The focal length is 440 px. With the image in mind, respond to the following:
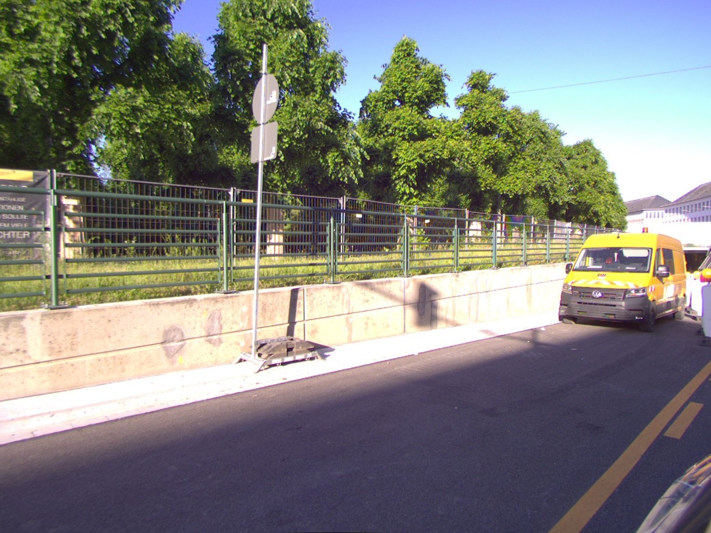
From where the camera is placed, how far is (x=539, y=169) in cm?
2572

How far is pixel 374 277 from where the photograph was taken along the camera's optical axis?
835 centimetres

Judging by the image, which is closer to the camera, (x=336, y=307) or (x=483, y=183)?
(x=336, y=307)

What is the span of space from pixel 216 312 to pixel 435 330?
478 cm

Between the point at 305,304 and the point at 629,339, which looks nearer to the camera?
the point at 305,304

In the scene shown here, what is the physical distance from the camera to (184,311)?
5.39 meters

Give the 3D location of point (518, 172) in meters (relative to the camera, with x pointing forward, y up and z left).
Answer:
(25.83, 5.24, -9.39)

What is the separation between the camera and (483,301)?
1080 cm

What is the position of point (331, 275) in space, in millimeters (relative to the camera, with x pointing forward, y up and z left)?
(7477, -139, 407)

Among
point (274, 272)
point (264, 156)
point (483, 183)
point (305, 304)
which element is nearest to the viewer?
point (264, 156)

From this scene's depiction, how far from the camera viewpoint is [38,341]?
169 inches

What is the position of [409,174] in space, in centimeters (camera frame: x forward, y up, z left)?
(1983, 395, -238)

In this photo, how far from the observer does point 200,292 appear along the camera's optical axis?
5980mm

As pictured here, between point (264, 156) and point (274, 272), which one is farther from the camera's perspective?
point (274, 272)

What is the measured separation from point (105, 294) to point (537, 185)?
28.1 meters

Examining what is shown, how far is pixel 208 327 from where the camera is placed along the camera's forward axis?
5614 mm

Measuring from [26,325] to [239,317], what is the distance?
7.85 feet

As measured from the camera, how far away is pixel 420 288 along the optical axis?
29.2ft

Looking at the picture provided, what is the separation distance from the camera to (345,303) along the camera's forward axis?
290 inches

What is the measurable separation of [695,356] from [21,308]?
32.5 ft

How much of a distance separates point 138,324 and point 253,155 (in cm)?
249

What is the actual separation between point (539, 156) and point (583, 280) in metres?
15.8

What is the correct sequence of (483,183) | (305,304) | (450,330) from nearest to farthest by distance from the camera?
(305,304)
(450,330)
(483,183)
